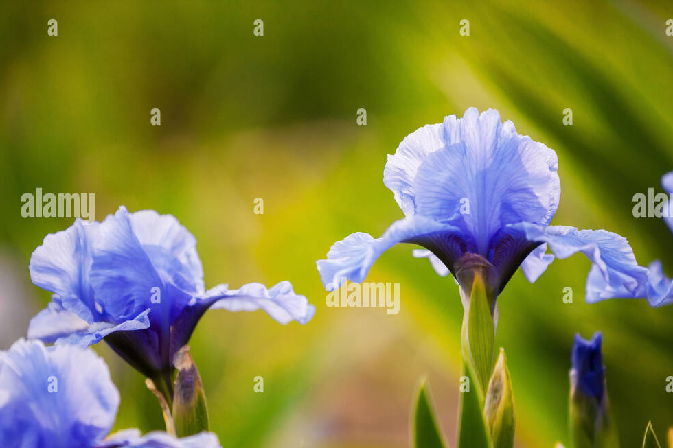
Question: What's the grasp width for the ruffled petal at [475, 177] (inches)? Number only.
Answer: 2

